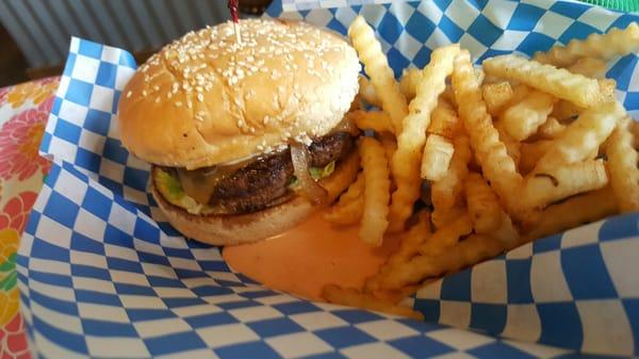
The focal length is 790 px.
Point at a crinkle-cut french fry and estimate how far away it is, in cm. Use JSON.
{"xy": [416, 135], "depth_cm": 33.3}
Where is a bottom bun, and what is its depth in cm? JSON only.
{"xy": [256, 219], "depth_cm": 37.9}
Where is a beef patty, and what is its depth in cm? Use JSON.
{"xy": [273, 176], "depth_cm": 37.1}
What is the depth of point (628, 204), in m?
0.28
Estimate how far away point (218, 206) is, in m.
0.38
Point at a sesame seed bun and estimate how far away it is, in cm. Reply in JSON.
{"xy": [238, 94], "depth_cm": 35.6}
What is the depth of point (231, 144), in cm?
36.1
